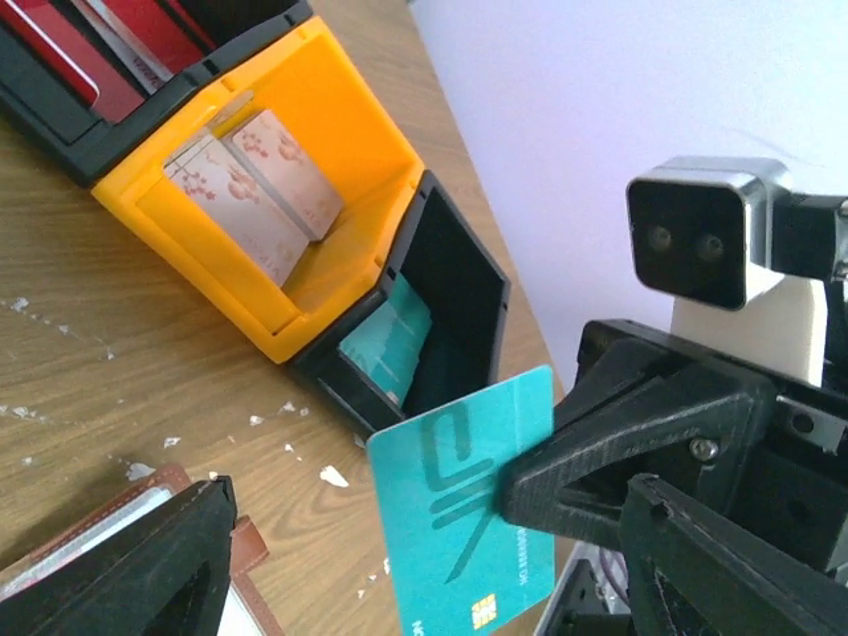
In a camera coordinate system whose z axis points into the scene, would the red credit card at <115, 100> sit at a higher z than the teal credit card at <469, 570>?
Yes.

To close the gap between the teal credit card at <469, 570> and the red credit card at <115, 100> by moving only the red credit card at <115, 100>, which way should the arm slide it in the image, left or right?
Right.

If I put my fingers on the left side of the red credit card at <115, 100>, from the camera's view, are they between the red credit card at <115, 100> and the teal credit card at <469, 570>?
No.

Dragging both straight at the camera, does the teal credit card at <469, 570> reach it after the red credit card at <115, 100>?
No.

